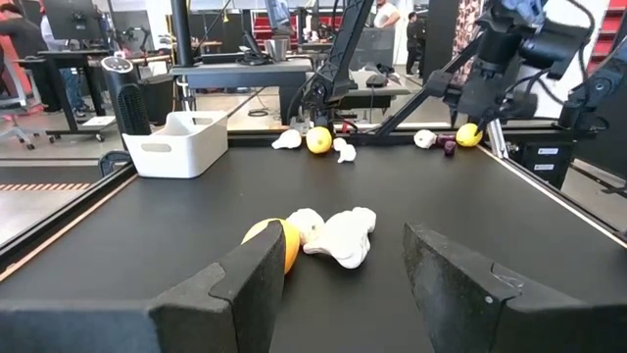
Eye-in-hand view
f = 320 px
Point (x=93, y=141) lies at roughly three hundred seventy-eight centimetres from the camera.
Relative to the camera, point (x=132, y=25) sits at a depth of three hundred seventy-eight centimetres.
Along the camera's viewing axis, point (x=121, y=228) is forty-four centimetres out.
Of point (x=18, y=180) and point (x=416, y=106), the one farther from the camera is point (x=18, y=180).
